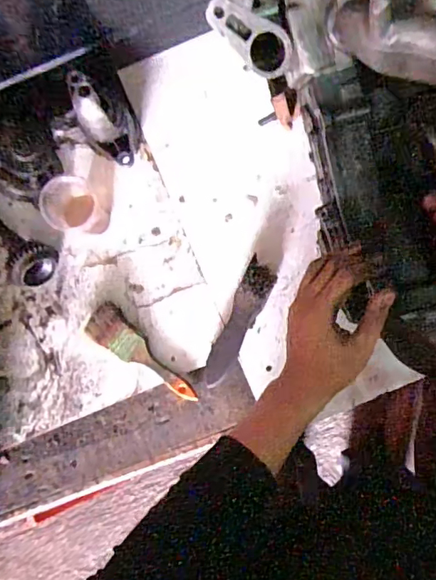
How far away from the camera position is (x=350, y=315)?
1.420 feet

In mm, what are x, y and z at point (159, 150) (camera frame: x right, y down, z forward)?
(-74, -183, 742)

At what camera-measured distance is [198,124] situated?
74.6 cm

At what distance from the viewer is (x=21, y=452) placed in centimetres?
71.6

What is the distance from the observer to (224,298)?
0.71 m

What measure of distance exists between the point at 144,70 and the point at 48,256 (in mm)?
298

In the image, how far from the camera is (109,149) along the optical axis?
717 mm

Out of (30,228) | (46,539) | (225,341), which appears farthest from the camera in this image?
(46,539)

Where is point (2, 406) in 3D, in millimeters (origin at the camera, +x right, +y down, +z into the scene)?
(-293, 170, 725)

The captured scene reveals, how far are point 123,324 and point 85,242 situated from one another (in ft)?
0.42

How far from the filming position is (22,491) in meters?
0.73

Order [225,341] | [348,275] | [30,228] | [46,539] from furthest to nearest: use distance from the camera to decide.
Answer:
[46,539]
[30,228]
[225,341]
[348,275]

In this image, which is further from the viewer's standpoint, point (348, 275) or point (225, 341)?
point (225, 341)

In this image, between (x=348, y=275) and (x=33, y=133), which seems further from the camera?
(x=33, y=133)

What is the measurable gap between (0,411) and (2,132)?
0.37 meters

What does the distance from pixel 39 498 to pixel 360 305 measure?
549 millimetres

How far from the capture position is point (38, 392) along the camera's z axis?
2.373 feet

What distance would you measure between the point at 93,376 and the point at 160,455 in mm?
146

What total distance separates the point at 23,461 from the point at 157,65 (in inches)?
23.34

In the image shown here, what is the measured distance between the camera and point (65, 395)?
0.72m

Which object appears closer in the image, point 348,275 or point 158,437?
point 348,275

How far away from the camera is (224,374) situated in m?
0.69

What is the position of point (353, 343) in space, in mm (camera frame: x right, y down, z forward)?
(125, 52, 435)
